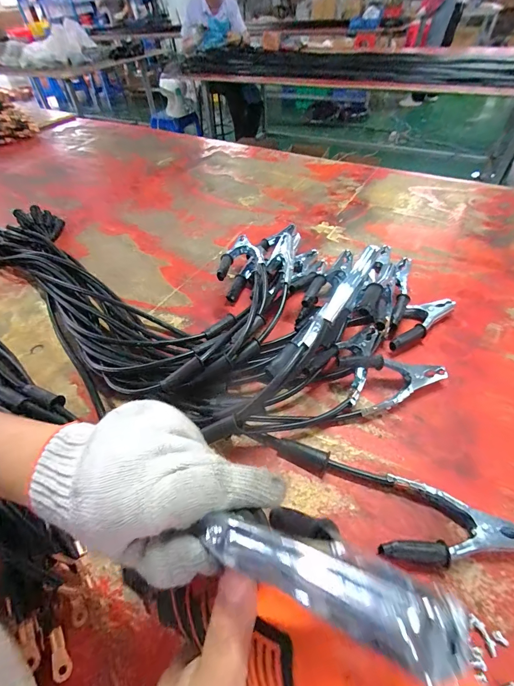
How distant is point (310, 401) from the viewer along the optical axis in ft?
1.483

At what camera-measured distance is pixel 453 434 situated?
417 mm

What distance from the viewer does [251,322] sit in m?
0.473

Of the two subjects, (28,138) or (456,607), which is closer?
(456,607)

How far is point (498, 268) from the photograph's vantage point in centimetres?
63.7

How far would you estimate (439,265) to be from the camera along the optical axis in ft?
2.098

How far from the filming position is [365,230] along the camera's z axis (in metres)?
0.746

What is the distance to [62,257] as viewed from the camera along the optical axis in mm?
660

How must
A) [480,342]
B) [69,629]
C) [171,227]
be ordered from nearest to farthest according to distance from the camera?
[69,629]
[480,342]
[171,227]

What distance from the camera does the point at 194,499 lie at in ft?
0.529

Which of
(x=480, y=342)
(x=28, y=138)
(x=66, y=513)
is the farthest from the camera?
(x=28, y=138)

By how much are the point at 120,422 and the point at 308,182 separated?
0.930 meters

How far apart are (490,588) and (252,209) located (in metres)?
0.834

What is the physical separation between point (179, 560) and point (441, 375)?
0.411m

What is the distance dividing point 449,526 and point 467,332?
0.307 meters

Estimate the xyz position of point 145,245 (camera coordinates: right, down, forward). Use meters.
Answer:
(-0.262, -0.229, 0.737)

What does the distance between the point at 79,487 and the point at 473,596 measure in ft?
1.180

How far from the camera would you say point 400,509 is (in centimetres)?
36.1

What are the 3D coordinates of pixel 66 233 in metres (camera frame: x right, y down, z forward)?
(-0.492, -0.285, 0.803)

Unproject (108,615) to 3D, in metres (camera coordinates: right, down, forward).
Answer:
(-0.141, 0.257, 0.314)

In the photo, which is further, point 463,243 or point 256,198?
point 256,198

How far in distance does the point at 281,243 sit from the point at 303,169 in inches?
21.08

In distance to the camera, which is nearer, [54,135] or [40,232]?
[40,232]
